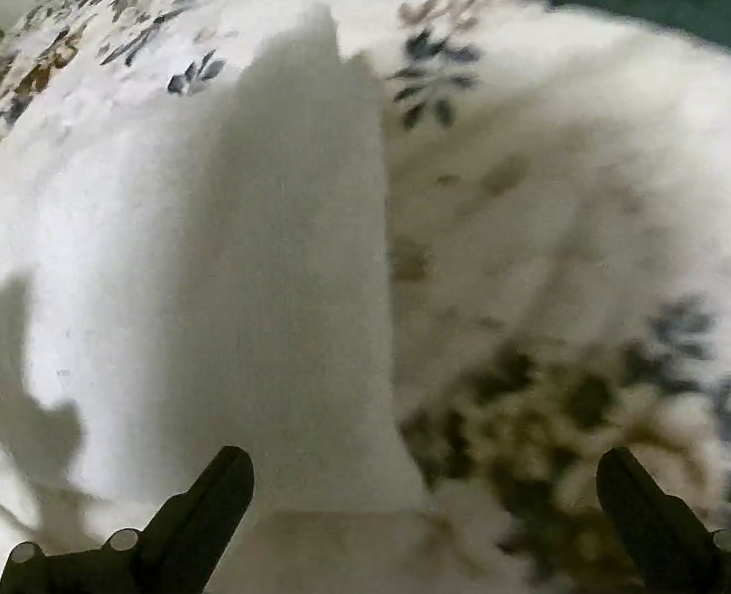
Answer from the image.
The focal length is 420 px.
Distance, the spot at pixel (217, 187) to the spot at pixel (337, 58)? Measure in cm.
It comes to 9.5 centimeters.
What's the z-distance of the spot at pixel (333, 5) from the camera? Measure in cm.
22.2 centimeters.
how far is it the spot at pixel (398, 405) to the spot at pixel (333, 5)
Measure in cm.
Roughly 24.1 centimeters.
Give me the range from the camera to the spot at pixel (217, 187). Measure in cm.
Somewhere near 19.3 centimeters.
